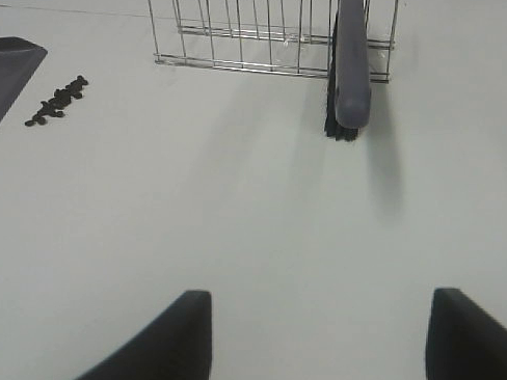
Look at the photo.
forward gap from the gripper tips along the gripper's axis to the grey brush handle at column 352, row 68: 12.5 in.
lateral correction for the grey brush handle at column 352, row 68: Right.
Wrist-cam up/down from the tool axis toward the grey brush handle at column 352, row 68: Up.
